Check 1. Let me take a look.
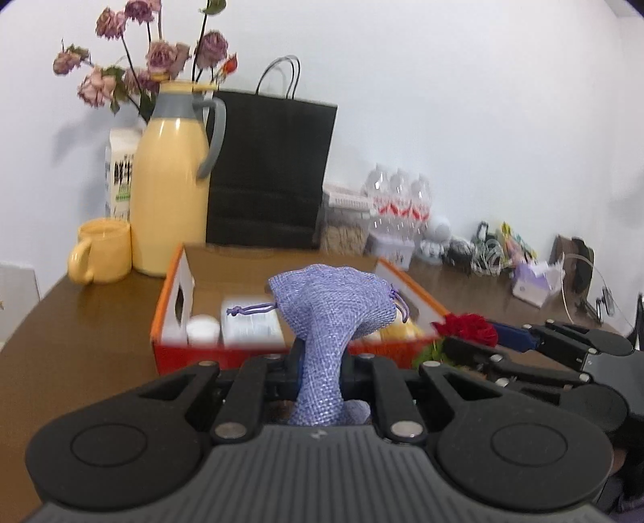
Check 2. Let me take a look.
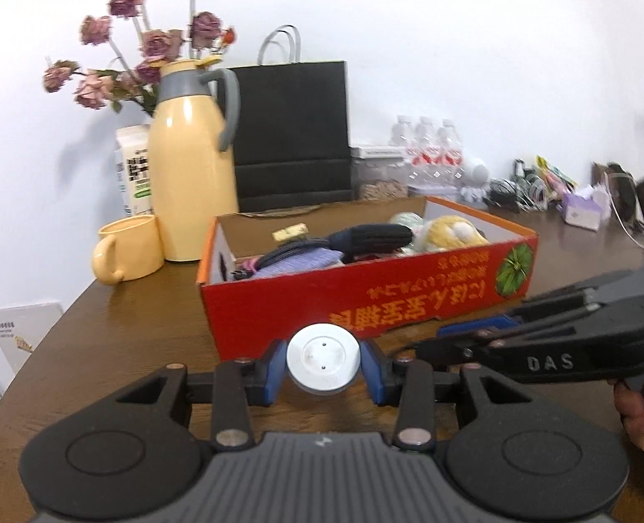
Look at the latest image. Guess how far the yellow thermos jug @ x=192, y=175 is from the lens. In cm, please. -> 41.1 cm
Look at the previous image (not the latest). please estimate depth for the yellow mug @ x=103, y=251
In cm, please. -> 37.1 cm
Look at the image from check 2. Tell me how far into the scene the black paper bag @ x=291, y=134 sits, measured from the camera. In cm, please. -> 56.1 cm
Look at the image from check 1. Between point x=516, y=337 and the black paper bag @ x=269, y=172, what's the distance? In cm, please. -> 52.0 cm
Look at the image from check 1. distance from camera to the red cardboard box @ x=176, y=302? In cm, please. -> 31.3 cm
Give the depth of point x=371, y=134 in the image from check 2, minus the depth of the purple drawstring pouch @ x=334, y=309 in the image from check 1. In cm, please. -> 55.4 cm
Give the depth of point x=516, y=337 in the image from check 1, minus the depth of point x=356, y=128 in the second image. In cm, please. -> -49.3 cm
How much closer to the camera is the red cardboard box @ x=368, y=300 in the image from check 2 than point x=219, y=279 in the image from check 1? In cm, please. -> 21.1 cm
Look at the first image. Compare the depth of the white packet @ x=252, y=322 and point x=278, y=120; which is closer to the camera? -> the white packet @ x=252, y=322
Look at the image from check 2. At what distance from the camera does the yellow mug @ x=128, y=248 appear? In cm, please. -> 38.0 cm
